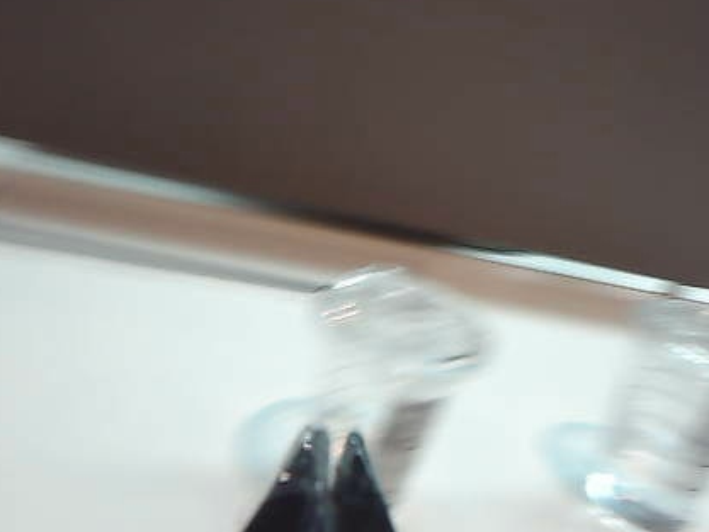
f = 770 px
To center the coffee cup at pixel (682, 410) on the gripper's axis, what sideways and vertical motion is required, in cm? right 16.2cm; down 26.3cm
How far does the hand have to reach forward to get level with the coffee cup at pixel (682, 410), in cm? about 25.3cm
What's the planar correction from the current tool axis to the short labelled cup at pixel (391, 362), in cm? left 0.2cm; down 20.0cm
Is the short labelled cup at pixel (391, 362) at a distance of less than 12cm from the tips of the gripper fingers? no
